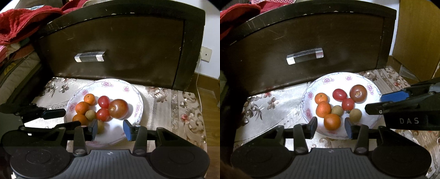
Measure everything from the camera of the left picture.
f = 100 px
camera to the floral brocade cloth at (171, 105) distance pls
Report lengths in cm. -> 21.7
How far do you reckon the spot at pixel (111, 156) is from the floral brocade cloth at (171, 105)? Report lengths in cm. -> 22.2
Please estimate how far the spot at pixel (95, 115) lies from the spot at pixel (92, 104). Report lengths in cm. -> 4.0
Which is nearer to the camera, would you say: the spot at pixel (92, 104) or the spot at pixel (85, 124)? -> spot at pixel (85, 124)
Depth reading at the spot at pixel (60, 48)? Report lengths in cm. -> 26.8
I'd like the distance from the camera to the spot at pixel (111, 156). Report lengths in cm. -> 5.2
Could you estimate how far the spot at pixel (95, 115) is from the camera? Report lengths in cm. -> 21.8
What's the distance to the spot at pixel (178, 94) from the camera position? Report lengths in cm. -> 22.5
